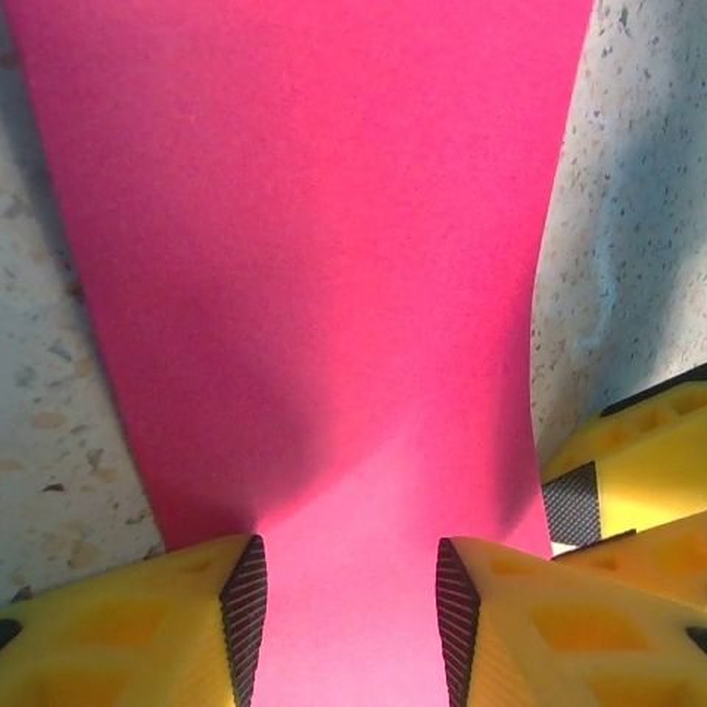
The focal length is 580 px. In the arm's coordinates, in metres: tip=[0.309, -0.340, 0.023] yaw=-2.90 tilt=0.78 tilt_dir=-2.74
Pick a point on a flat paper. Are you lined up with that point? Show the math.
Flat paper: at (312, 265)
Going straight down, the gripper lands at: (306, 532)
Gap right in the image: about 0.002 m
Gap up in the image: about 0.047 m
Image right, in the arm's axes = (cos(yaw), sin(yaw)) = (cos(-2.90), sin(-2.90)) = (-0.971, -0.239)
Image up, in the arm's axes = (-sin(yaw), cos(yaw)) = (0.239, -0.971)
Move = gap right * image right + gap up * image up = 0.002 * (-0.971, -0.239) + 0.047 * (0.239, -0.971) = (0.009, -0.046) m
Goal = tip + move = (0.309, -0.340) + (0.009, -0.046) = (0.318, -0.386) m
Length of the move = sqrt(0.009^2 + (-0.046)^2) = 0.047 m
Lined up (within 0.02 m)? 0.047 >= 0.02, so no
